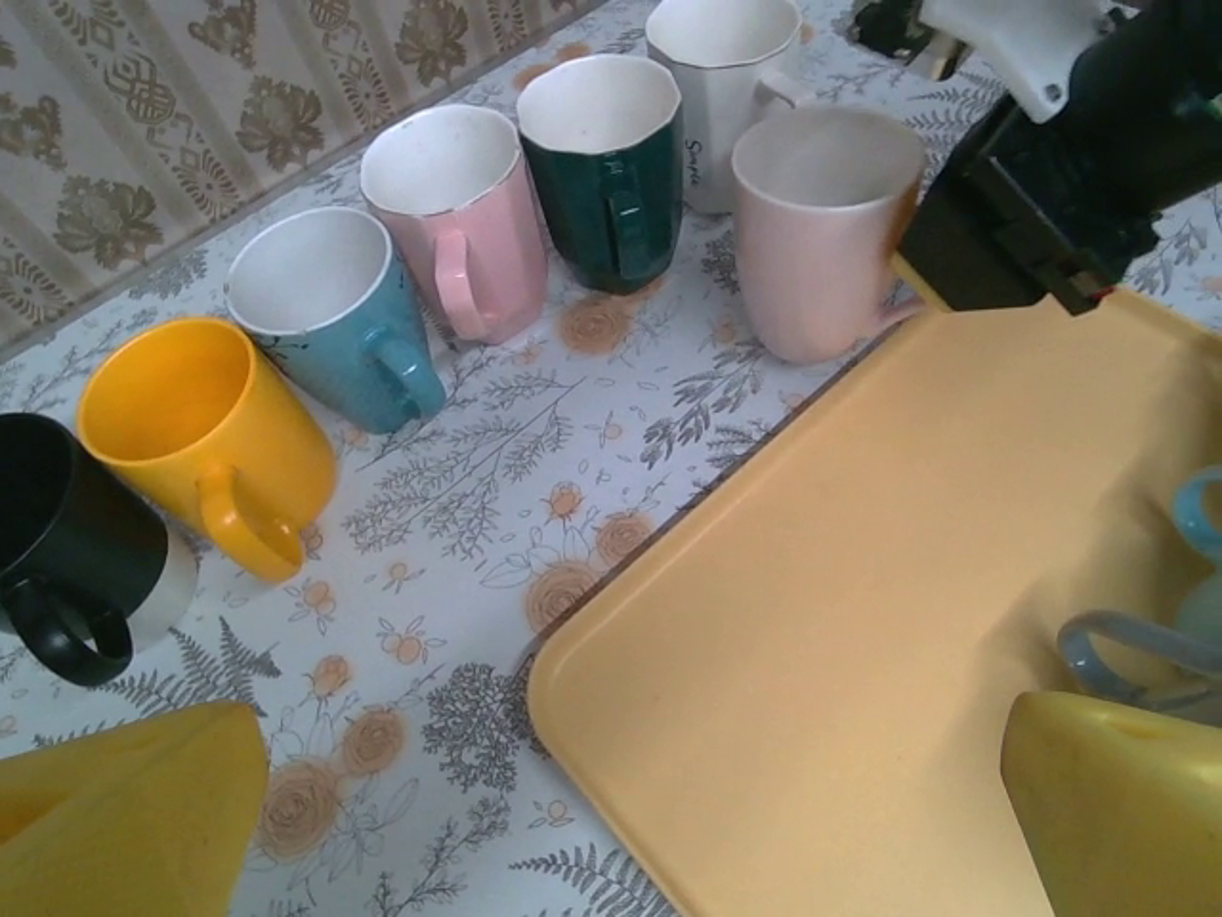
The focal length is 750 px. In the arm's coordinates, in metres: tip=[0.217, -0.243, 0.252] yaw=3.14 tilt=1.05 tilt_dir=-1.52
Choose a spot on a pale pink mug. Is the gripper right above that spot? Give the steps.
Pale pink mug: pixel (825, 230)
Spot straight below the gripper: (692, 882)
Error right in the image ≈ 0.072 m
Error up in the image ≈ 0.218 m
Image right, in the arm's axes = (cos(yaw), sin(yaw)) = (cos(3.14), sin(3.14)) = (-1.000, 0.002)
Image up, in the arm's axes = (-sin(yaw), cos(yaw)) = (-0.002, -1.000)
Move = error right · image right + error up · image up = 0.072 · (-1.000, 0.002) + 0.218 · (-0.002, -1.000) = (-0.072, -0.218) m
New position = tip + move = (0.217, -0.243) + (-0.072, -0.218) = (0.145, -0.461) m
Distance to move = √((-0.072)² + (-0.218)²) = 0.230 m
Lined up (within 0.02 m)? 0.230 ≥ 0.02, so no
